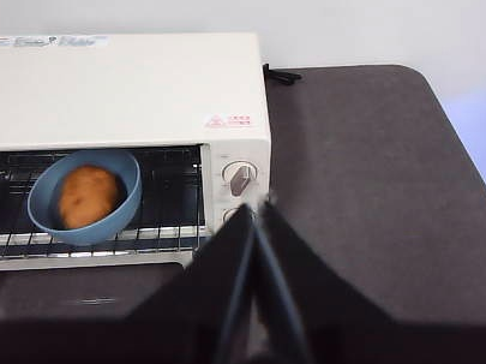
(1) In the real world, how wide is the knob at (238, 173)? I need it in inches. Format: JSON
Solution: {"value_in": 1.2}
(2) For the log: distance between the orange-brown potato at (90, 191) and the knob at (238, 173)? I need it in inches. Format: JSON
Solution: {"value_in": 6.0}
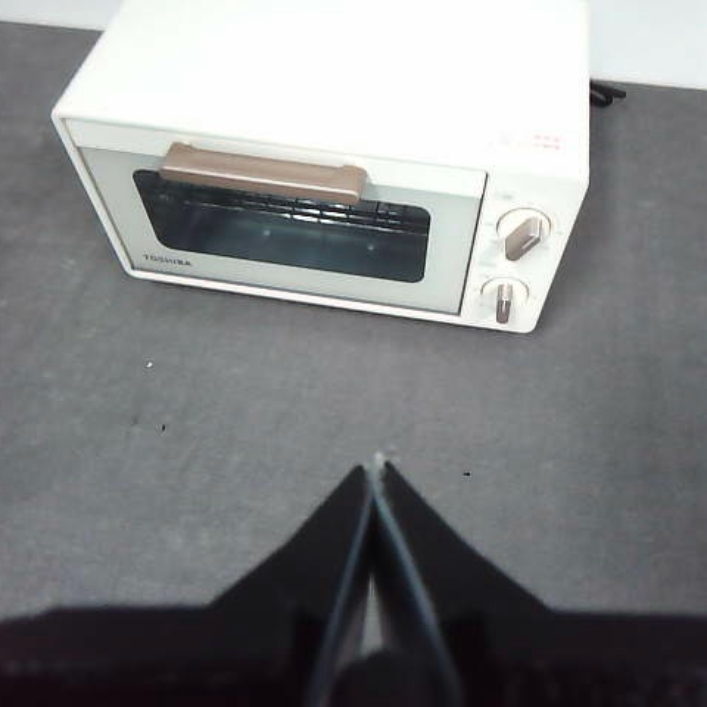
(3) For the log: distance between the knob at (522, 227) and the handle at (339, 184)? I need it in inches. Format: JSON
Solution: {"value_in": 5.1}
